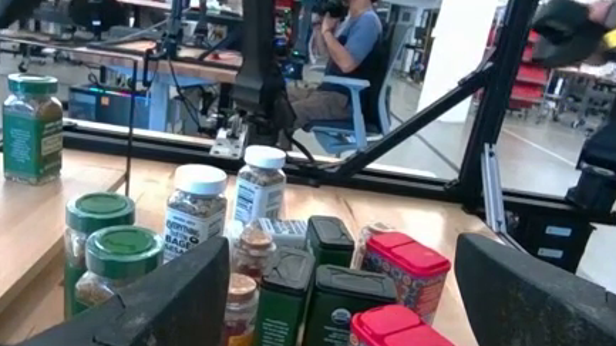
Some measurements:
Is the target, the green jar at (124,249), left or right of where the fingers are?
I'd say left.
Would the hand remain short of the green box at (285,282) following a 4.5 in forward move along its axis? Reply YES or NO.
YES.
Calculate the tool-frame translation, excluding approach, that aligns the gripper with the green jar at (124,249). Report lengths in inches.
It's 4.4 in left and 3.0 in down.
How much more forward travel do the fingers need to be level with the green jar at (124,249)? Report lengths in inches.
5.5 in along the approach axis.
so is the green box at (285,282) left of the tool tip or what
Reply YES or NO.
YES.
